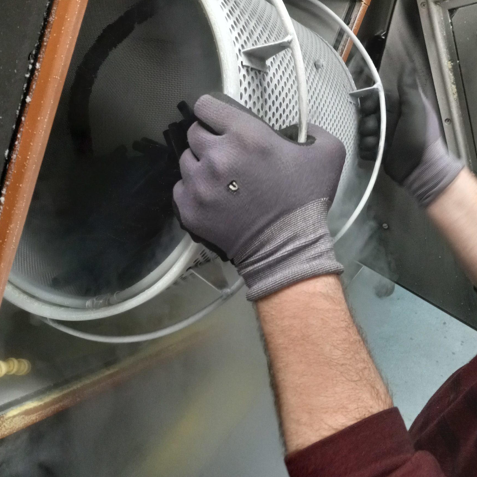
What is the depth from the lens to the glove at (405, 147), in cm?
72.5
